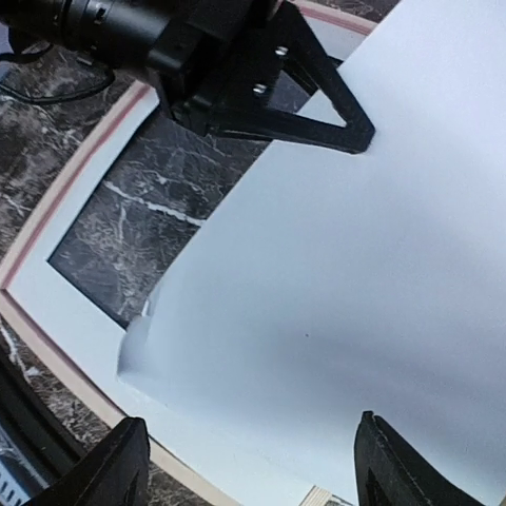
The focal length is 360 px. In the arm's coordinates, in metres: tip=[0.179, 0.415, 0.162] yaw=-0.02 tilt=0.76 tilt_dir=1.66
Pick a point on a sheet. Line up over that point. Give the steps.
Sheet: at (399, 242)
Spot straight below the gripper: (276, 394)
Gap right in the image ≈ 0.065 m
Gap up in the image ≈ 0.076 m
Image right, in the arm's axes = (cos(yaw), sin(yaw)) = (cos(-0.02), sin(-0.02)) = (1.000, -0.020)
Image up, in the arm's axes = (-sin(yaw), cos(yaw)) = (0.020, 1.000)
Move = gap right · image right + gap up · image up = 0.065 · (1.000, -0.020) + 0.076 · (0.020, 1.000) = (0.067, 0.075) m
New position = tip + move = (0.179, 0.415) + (0.067, 0.075) = (0.246, 0.490) m
Distance to move = √(0.067² + 0.075²) = 0.101 m
Lined up before moving (within 0.02 m)? 0.101 ≥ 0.02, so no
